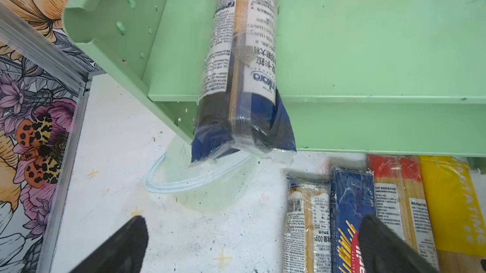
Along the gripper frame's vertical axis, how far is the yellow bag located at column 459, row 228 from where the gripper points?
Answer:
0.229 m down
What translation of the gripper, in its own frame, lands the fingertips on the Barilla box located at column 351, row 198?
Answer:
0.167 m to the right, 0.208 m down, 0.198 m forward
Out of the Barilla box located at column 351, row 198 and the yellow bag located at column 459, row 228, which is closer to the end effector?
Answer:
Barilla box
